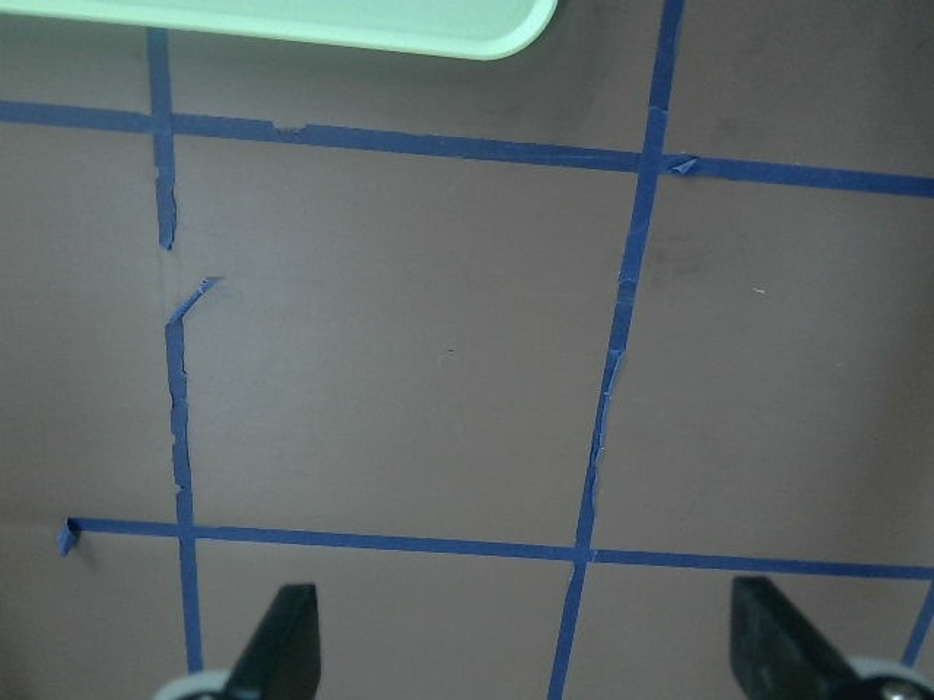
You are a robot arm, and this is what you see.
What is the full left/right, up/down, forward/back move of the jaws toward the blue tape grid at pixel (164,123)? I need it in inches. Leave out the unit. Count right and down and forward as positive.
(-6.5, -6.0, 7.4)
